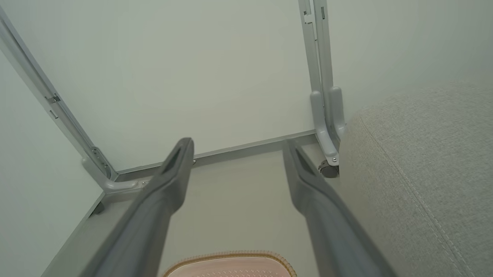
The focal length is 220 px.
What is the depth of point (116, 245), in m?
0.061
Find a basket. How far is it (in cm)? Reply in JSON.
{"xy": [225, 254], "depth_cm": 46.9}
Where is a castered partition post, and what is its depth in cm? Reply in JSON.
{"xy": [324, 141], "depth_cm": 80.1}
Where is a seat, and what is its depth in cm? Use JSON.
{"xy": [436, 168], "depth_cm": 27.2}
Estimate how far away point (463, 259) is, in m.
0.198
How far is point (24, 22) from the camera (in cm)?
75.4
